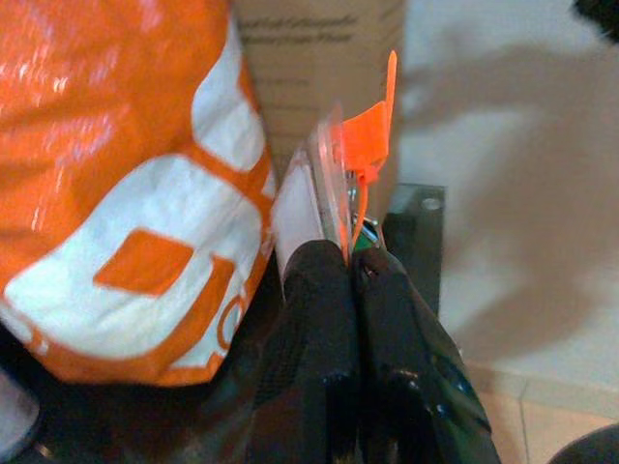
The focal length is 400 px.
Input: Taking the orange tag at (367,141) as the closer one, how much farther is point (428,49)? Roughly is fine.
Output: Around 0.42 m deeper.
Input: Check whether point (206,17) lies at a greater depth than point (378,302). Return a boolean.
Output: true
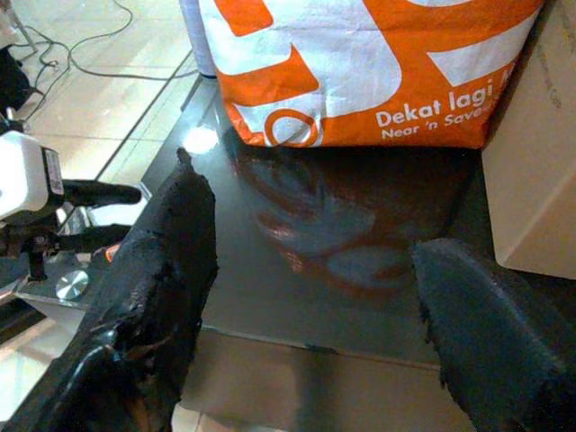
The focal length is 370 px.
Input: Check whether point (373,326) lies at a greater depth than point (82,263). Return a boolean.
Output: false
